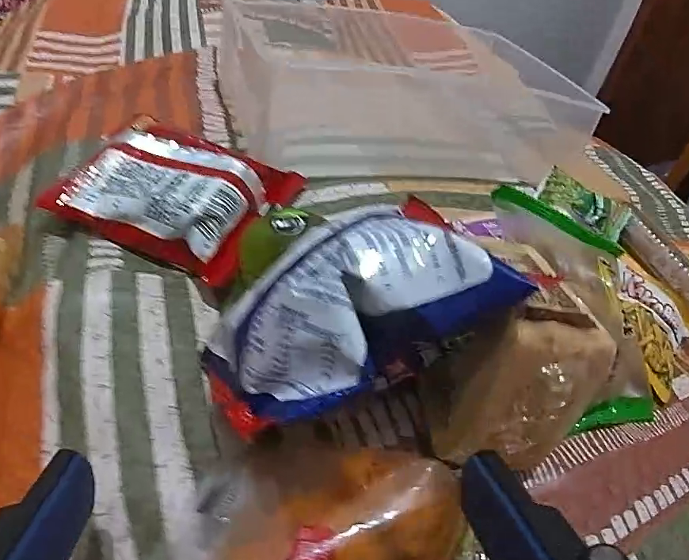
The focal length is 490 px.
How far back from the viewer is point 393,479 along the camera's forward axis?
118 millimetres

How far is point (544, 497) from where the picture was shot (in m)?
0.15

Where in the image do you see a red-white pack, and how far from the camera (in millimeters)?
[168,198], 214 millimeters

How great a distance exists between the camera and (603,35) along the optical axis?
6.386 feet

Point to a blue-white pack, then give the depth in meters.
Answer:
[350, 317], 0.128 meters

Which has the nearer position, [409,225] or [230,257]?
[409,225]

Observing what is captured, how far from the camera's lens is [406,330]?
12.9 cm

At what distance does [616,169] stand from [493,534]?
427 millimetres

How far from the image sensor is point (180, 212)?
21.2 centimetres

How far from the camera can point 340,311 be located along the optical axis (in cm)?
12.8

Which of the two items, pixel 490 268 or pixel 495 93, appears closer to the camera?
pixel 490 268

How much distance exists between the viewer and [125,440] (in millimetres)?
148

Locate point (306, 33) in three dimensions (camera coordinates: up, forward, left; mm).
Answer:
(197, 353, 25)

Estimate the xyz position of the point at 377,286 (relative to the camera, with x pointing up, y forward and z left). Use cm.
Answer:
(-0.2, 12.7, -0.9)

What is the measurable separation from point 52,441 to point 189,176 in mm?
139

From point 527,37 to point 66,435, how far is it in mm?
2284

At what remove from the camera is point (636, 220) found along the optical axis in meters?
0.29

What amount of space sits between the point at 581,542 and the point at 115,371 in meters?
0.16

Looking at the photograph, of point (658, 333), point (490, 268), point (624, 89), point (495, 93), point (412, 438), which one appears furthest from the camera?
point (624, 89)
